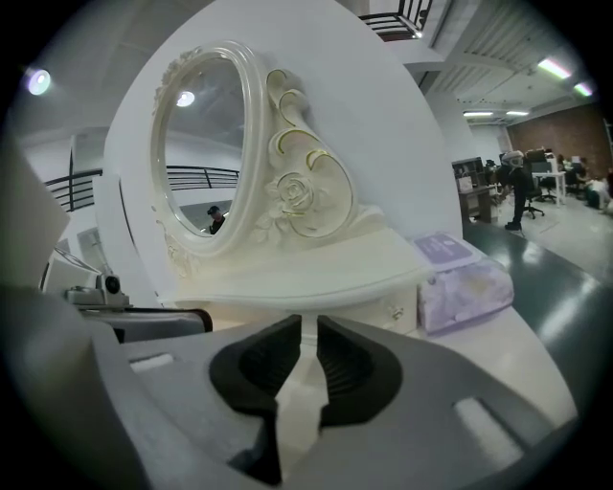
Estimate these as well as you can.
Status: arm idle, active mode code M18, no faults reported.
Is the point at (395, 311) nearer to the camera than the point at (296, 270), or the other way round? point at (395, 311)
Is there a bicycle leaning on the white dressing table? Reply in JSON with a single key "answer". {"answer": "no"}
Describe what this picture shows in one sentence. A gripper with black fingers points at an ornate white vanity with an oval mirror and a purple and white package on it, with people and desks in an open office in the background.
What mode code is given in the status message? M18
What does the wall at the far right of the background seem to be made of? Reddish-brown brick
